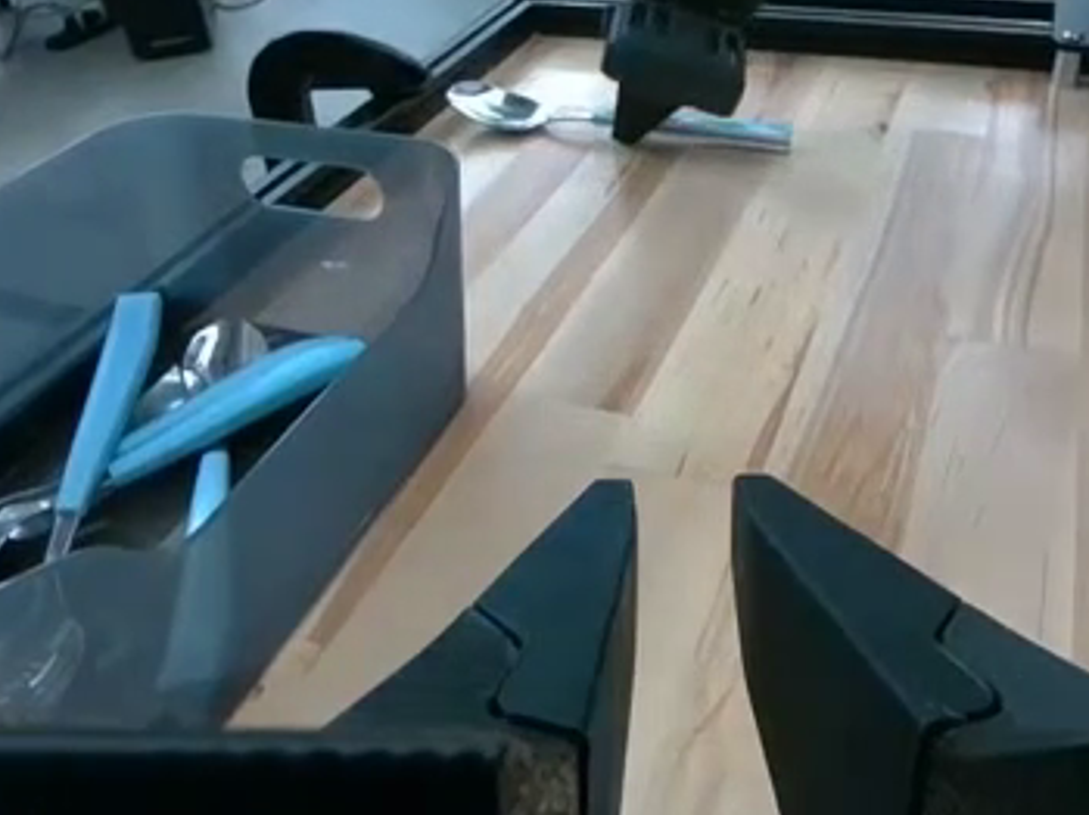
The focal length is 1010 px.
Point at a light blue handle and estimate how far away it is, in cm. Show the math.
Position in the image: (294, 371)
Opposite edges: (110, 470), (351, 340)
Size in the image = √((351 - 110)² + (470 - 340)²) = 274 px
True size ≈ 8.3 cm
Depth = focal length × true size / size in the image = 1010 × 8.3 / 274 = 30.6 cm
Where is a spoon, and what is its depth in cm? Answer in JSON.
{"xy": [486, 104], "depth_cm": 52.6}
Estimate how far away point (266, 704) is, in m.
0.250
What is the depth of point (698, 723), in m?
0.238
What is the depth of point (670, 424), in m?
0.325
